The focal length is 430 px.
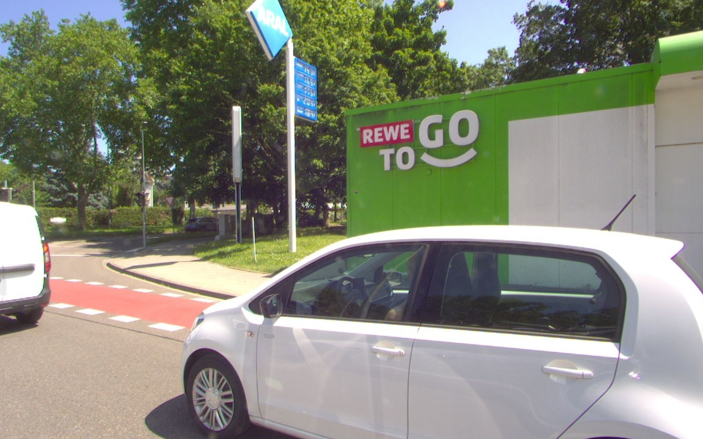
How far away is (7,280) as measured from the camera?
5.55 metres

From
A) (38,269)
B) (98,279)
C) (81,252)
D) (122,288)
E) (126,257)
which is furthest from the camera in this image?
(81,252)

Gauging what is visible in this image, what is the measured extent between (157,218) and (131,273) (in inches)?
2144

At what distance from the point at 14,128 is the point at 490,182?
45.2 metres

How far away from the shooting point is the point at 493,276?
277cm

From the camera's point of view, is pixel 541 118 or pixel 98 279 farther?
pixel 98 279

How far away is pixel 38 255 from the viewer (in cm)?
592

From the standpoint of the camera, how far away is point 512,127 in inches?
337

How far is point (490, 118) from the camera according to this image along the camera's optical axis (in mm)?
8743

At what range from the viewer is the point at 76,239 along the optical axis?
28.5 metres

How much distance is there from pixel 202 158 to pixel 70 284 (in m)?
12.4

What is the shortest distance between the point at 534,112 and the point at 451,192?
2.11 m

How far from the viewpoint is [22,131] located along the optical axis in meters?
32.9

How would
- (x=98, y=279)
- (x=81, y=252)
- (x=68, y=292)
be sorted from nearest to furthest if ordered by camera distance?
(x=68, y=292) → (x=98, y=279) → (x=81, y=252)

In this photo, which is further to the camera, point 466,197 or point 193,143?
point 193,143

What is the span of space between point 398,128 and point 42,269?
707cm

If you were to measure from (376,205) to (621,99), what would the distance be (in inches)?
194

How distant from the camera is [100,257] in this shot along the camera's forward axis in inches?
707

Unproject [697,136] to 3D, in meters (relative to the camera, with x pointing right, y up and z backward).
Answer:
(5.62, 1.30, -7.42)

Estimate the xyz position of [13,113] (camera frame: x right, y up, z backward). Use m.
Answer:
(-25.98, 7.87, -31.69)

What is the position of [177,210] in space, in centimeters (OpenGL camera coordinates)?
(-2625, 135, -6392)

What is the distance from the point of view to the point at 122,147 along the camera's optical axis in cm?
4911

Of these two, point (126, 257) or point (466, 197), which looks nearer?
point (466, 197)
